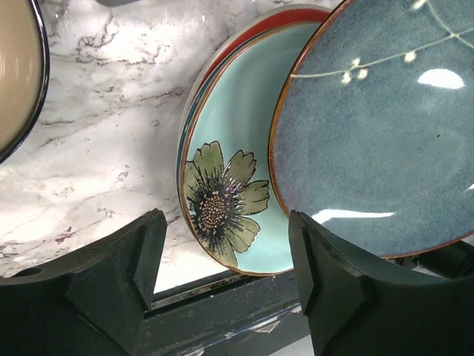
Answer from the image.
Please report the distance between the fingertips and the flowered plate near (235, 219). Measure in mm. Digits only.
81
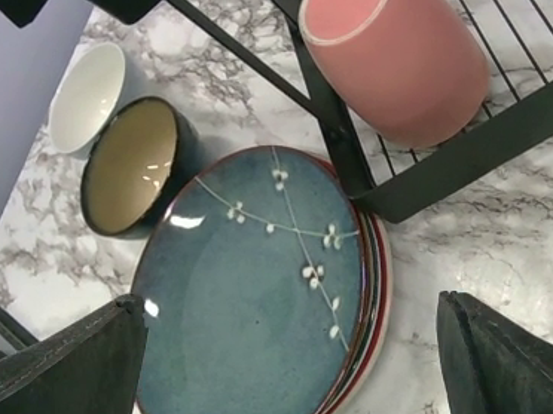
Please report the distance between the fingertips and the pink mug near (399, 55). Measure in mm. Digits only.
189
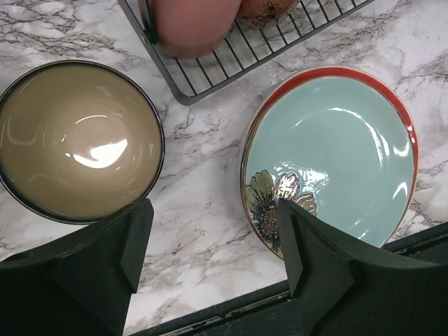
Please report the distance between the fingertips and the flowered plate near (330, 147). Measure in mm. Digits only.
188
